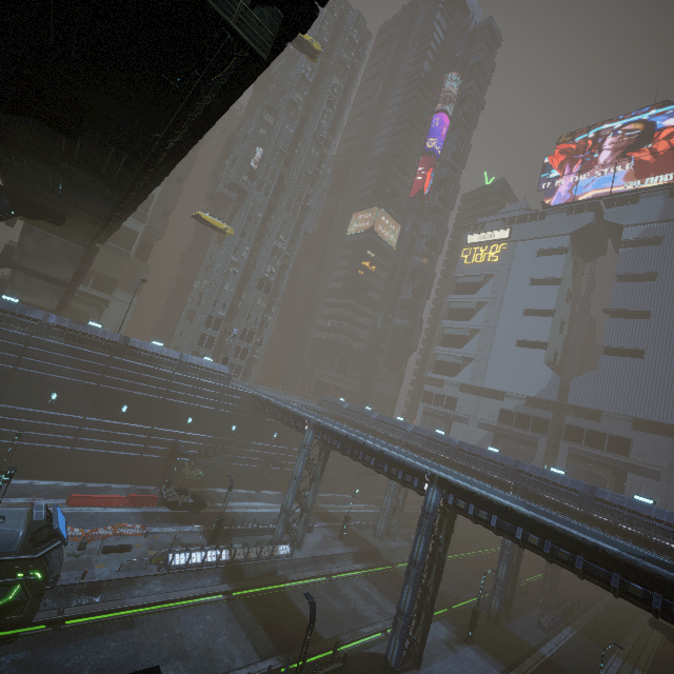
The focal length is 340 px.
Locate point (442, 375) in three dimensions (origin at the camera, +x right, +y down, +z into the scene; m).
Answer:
(21.98, 7.98, 70.00)

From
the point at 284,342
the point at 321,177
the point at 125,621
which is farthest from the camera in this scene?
the point at 284,342

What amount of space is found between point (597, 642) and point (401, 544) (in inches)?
767

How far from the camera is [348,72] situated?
216ft

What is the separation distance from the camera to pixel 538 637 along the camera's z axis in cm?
2969

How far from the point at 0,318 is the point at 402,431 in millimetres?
40586

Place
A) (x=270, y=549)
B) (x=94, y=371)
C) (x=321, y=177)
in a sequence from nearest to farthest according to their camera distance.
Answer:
1. (x=270, y=549)
2. (x=94, y=371)
3. (x=321, y=177)

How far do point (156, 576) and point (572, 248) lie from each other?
75365mm

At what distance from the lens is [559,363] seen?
6250 cm

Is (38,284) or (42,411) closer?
(42,411)

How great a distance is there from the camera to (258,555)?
27.8 metres

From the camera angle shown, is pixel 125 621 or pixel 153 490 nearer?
pixel 125 621

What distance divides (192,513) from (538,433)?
50921 mm

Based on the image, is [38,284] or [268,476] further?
[268,476]

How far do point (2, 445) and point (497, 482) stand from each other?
43.9 m

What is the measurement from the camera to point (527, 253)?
214 feet

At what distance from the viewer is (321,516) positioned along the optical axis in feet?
137

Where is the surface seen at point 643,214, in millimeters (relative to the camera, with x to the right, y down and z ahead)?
(48678, -19455, 53438)

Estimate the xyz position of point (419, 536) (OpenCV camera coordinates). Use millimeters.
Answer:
(5278, 12741, 21516)

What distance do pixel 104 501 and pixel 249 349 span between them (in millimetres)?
30969

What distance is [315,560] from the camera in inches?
1239

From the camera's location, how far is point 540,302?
60281 mm

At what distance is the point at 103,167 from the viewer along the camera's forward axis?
480 inches
